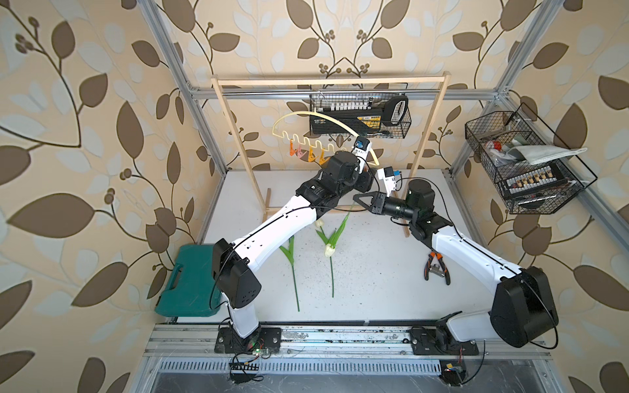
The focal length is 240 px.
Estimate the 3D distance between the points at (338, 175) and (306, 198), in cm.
8.8
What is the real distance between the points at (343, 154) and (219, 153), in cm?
84.7
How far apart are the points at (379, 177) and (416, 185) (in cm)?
12.2
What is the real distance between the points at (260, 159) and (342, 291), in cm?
73.6
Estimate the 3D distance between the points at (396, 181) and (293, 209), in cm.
35.8
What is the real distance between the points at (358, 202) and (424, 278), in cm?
40.2
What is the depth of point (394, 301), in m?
0.84
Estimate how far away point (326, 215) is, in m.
0.57
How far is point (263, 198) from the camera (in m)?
0.99
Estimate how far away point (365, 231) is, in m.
1.02
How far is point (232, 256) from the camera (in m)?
0.50
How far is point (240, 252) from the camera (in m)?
0.46
